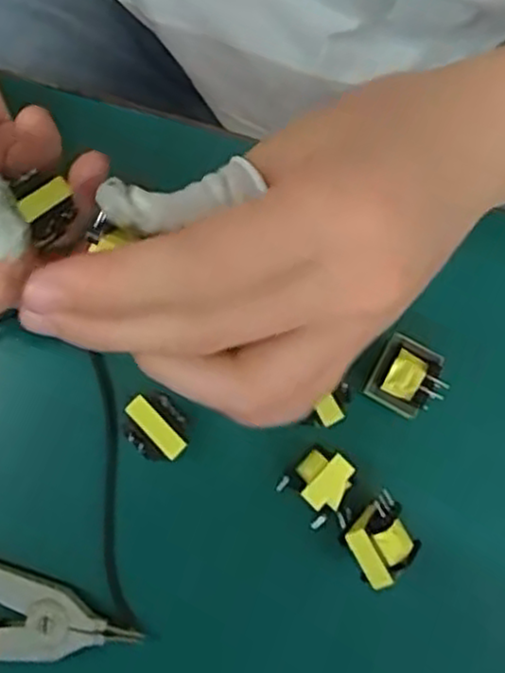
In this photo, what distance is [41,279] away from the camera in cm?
16.6

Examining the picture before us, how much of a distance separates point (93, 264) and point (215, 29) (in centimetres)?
29.2

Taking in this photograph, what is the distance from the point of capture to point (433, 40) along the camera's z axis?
0.374 m

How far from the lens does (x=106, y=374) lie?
10.98 inches

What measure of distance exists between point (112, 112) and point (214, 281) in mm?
163

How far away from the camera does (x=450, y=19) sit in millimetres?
360

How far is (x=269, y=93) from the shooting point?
0.413 m

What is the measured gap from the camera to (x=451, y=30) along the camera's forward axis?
1.201 ft

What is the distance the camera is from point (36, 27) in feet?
1.399

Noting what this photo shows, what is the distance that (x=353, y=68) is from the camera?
1.264ft

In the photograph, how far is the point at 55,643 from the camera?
25.3 cm

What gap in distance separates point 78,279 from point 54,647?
0.149 metres

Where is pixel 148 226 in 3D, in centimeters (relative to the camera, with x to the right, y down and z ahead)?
(-2.9, -3.1, 19.1)

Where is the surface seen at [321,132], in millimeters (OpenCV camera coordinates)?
(20, -59, 201)

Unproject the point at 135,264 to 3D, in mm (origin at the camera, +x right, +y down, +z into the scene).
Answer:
(-28, -17, 165)

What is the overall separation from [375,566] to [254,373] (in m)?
0.095
